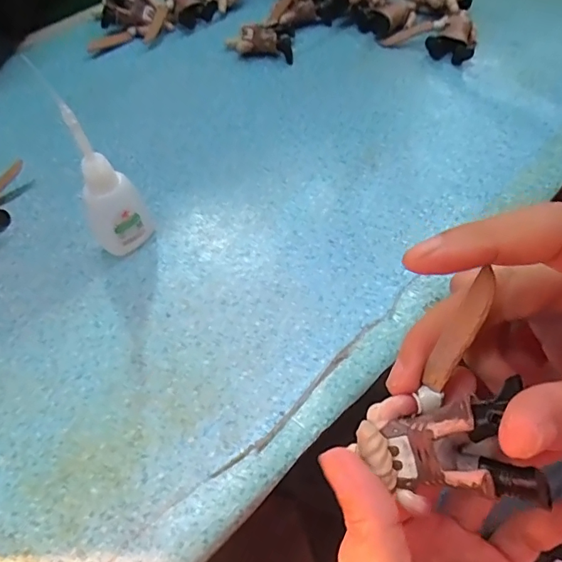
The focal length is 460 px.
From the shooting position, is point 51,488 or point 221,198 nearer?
point 51,488

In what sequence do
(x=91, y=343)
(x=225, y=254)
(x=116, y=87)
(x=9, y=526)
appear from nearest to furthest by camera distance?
(x=9, y=526) < (x=91, y=343) < (x=225, y=254) < (x=116, y=87)

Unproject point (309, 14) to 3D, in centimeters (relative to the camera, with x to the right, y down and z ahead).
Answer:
(2.5, -23.7, 40.9)

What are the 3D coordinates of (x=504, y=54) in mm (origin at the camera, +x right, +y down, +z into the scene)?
(190, -192, 391)

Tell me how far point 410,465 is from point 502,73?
1.145ft

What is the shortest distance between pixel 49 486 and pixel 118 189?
0.505 ft

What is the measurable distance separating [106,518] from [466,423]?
164mm

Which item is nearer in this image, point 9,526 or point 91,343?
point 9,526

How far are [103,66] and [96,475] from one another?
1.086ft

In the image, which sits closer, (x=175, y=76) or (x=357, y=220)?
(x=357, y=220)

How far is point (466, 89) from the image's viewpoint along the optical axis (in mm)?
370

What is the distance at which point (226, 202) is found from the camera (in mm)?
309

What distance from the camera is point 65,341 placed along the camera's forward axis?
255 mm

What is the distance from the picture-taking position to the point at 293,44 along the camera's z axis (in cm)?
40.8

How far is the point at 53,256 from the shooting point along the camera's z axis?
286 millimetres

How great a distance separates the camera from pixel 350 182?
0.313 metres

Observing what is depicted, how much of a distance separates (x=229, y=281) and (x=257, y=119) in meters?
0.147

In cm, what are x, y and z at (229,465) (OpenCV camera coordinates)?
(-2.4, 8.8, 21.8)

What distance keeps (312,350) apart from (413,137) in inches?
7.23

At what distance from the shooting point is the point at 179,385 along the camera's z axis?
24.0 centimetres

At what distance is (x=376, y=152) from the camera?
1.073ft

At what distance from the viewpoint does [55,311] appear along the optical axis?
264 millimetres

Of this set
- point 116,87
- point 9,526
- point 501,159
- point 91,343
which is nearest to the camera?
point 9,526
